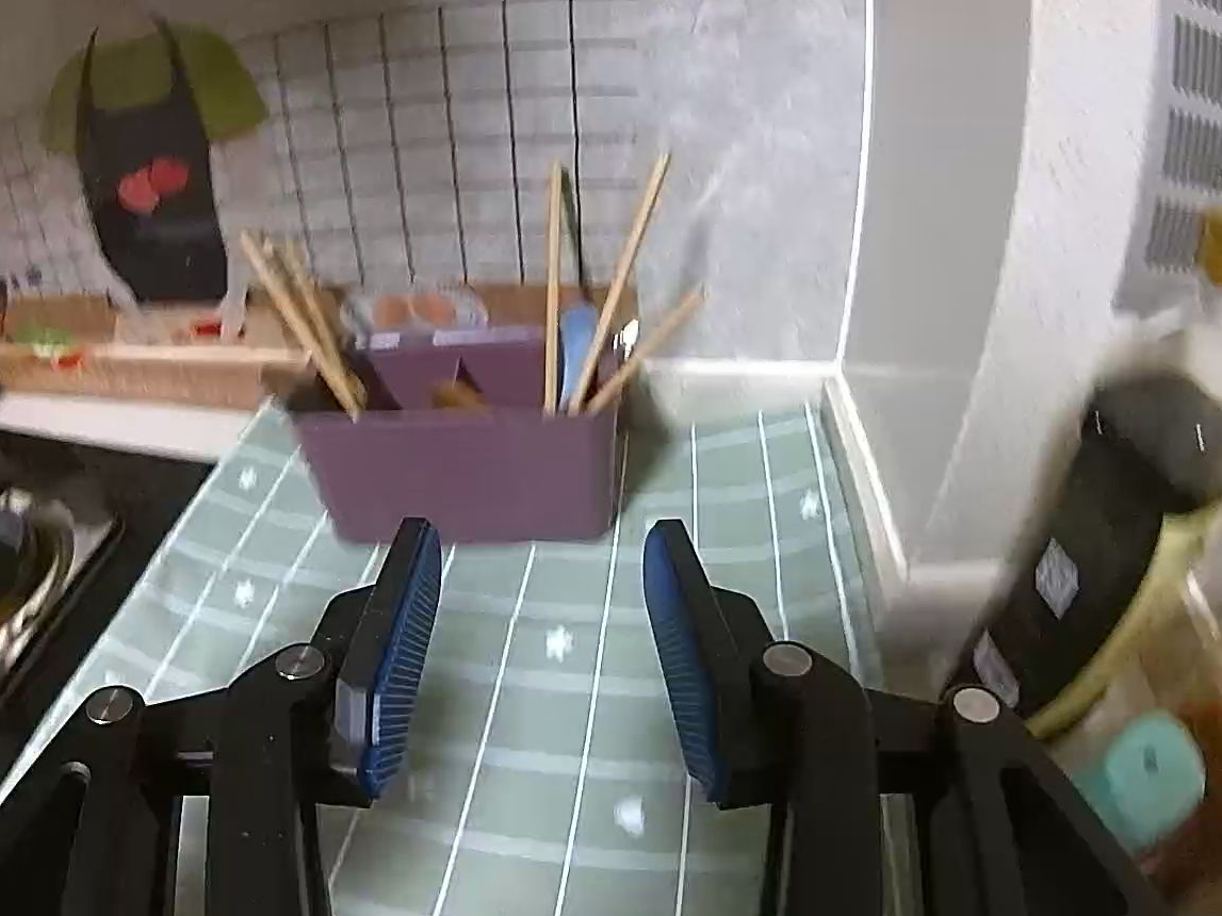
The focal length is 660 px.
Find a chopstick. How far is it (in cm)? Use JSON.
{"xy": [606, 395], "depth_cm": 35.1}
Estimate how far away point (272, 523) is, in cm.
42.3
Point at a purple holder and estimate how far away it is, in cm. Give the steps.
Pixel: (511, 472)
Edges: (301, 446), (614, 437)
Size in pixels = sqrt((614 - 301)^2 + (446 - 437)^2) = 313 px
Real size ≈ 17.8 cm
Depth = focal length * real size / size in pixels = 660 * 17.8 / 313 = 37.5 cm
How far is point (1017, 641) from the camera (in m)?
0.203
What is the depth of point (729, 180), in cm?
39.2
